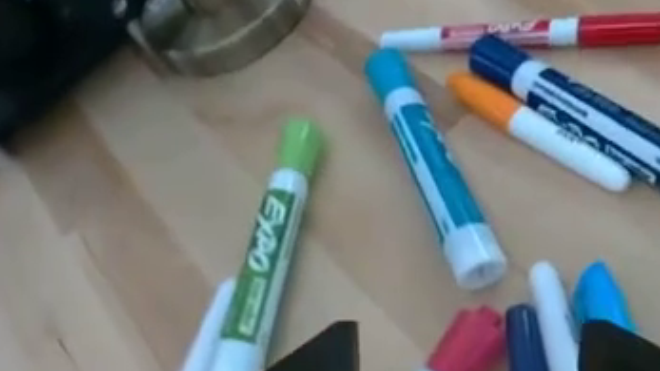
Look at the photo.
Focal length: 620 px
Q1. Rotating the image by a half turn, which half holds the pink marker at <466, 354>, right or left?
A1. left

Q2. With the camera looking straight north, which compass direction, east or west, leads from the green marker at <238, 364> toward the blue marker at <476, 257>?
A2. east

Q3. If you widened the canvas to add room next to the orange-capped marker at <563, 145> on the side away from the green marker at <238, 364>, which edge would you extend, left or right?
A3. right

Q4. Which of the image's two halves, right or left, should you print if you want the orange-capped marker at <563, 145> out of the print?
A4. left

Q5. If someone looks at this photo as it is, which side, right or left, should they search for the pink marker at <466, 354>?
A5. right

